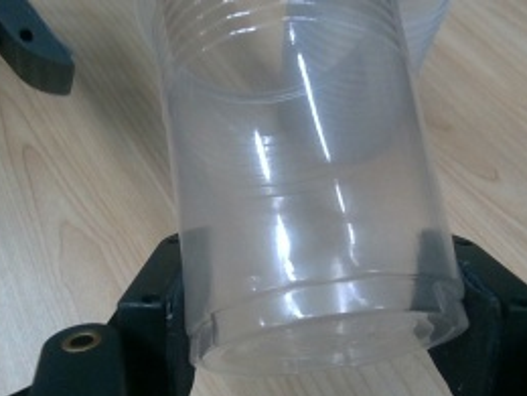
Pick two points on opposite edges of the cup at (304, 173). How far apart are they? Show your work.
Physical size ≈ 4.5 cm
Edges: (177, 193), (425, 156)
Size in pixels = √((425 - 177)² + (193 - 156)²) = 251 px
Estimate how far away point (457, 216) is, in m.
0.244
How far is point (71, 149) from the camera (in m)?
0.251
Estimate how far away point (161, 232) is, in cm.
23.0
